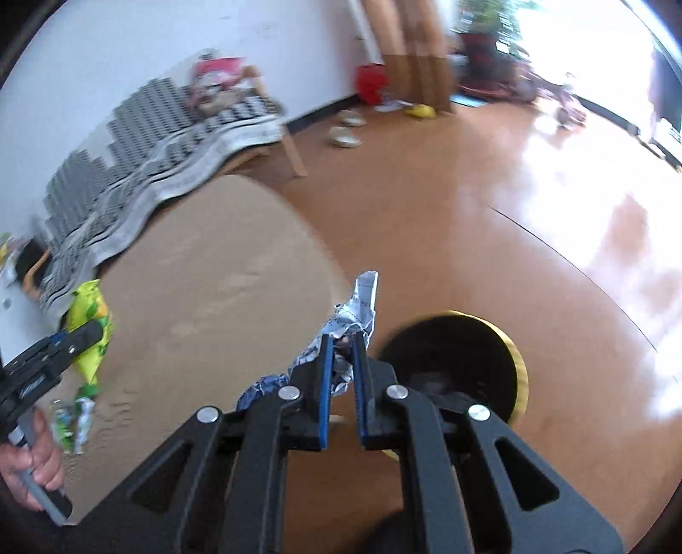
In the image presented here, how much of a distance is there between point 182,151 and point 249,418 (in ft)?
3.704

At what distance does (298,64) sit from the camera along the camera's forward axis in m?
1.400

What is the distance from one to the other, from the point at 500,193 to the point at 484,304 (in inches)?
20.38

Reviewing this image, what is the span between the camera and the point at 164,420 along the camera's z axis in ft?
0.642

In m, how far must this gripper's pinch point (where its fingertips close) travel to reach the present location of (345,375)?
0.013

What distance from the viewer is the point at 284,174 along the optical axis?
4.371 ft

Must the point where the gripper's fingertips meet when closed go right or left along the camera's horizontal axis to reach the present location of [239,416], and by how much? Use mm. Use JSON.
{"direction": "left", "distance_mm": 34}

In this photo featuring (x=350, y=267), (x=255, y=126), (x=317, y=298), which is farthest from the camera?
(x=255, y=126)

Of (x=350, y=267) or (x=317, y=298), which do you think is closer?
(x=317, y=298)

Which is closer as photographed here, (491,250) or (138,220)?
(491,250)

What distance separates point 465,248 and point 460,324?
0.442 metres

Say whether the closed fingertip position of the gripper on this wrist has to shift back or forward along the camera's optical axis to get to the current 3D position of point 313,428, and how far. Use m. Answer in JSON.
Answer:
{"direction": "back", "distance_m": 0.064}

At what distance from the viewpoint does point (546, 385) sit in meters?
0.451

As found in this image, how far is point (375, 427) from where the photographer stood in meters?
0.065

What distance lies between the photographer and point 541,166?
0.882 m

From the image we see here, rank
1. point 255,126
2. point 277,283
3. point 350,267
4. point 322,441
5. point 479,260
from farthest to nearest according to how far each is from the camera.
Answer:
point 255,126
point 350,267
point 479,260
point 277,283
point 322,441

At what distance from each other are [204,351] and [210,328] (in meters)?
0.027

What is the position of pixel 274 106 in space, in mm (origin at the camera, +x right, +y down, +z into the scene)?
(-294, -751, 927)

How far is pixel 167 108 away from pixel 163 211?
730 mm

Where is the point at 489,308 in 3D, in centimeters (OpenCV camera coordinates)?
(39.5, 7.9, 61.8)

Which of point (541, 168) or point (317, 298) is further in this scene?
point (541, 168)

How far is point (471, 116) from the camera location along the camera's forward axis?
1.287 m

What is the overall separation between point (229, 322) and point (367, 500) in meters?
0.506

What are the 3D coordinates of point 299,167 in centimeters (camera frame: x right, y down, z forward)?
(-21.4, -56.0, 121.9)

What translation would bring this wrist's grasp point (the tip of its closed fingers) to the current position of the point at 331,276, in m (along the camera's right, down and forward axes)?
(-0.011, -0.039, 0.118)

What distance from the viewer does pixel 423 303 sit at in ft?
2.249

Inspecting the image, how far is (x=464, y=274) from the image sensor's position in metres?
0.698
